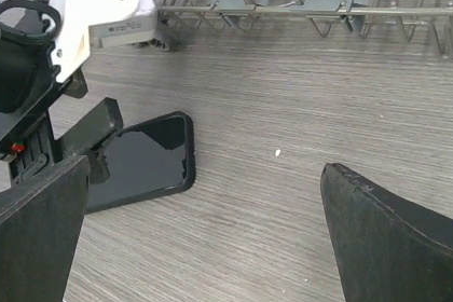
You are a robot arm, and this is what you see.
* **side shift to align with the phone located at (148, 159):** left by 5.6 centimetres
